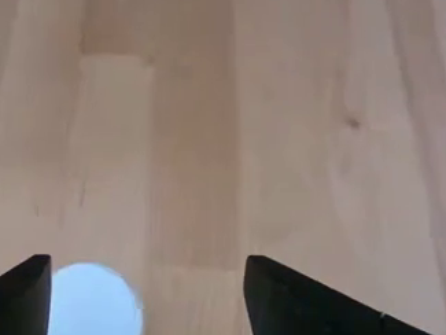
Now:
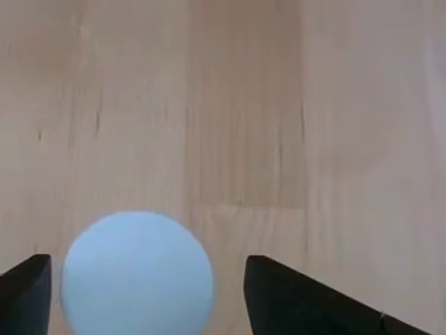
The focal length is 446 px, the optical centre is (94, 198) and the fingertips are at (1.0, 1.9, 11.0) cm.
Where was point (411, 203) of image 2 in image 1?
[320, 271]
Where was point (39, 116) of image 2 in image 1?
[36, 195]
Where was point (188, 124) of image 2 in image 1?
[150, 204]
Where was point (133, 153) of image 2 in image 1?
[108, 224]
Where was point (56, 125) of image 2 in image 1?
[49, 203]
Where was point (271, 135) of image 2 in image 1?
[212, 214]
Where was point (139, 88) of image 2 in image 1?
[113, 176]
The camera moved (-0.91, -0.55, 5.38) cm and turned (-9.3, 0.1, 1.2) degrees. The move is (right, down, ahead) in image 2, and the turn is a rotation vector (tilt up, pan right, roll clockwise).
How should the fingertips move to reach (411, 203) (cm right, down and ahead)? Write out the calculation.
Same point in image 1: (320, 271)
Lens distortion: small
Without the rotation = (320, 271) rotated by (9.3, -0.1, -1.2) degrees = (317, 193)
Shift in x = 317 − 411 = -94 px
Pixels from centre = 317 − 94 = 223 px
Depth = (focal length × move right − pixels from centre × move ahead) ÷ shift = (446 × (-0.91) − 223 × 5.38) ÷ (-94) = (-405.86 − 1199.74) ÷ (-94) = -1605.6 ÷ (-94) = 17.1 cm
Right of the camera = (x − centre x) × depth ÷ focal length = (411 − 94) × 17.1 ÷ 446 = 12.2 cm
Down from the camera = (y − centre y) × depth ÷ focal length = (203 − 198) × 17.1 ÷ 446 = 0.2 cm
Offset = (right, down, depth) − fingertips = (12.2, 0.2, 17.1) − (1.0, 1.9, 11.0) = (11.2, -1.7, 6.1) cm
Between the fingers? no
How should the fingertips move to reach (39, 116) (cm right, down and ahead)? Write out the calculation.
Same point in image 1: (36, 195)
Lens distortion: small
Without the rotation = (36, 195) rotated by (9.3, -0.1, -1.2) degrees = (34, 123)
Shift in y = 123 − 116 = 7 px, too small to triangulate
Depth by eye ≈ 18.3 cm
Right of the camera = (x − centre x) × depth ÷ focal length = (39 − 94) × 18.3 ÷ 446 = -2.3 cm
Down from the camera = (y − centre y) × depth ÷ focal length = (116 − 198) × 18.3 ÷ 446 = -3.4 cm
Offset = (right, down, depth) − fingertips = (-2.3, -3.4, 18.3) − (1.0, 1.9, 11.0) = (-3.3, -5.3, 7.3) cm
Between the fingers? no
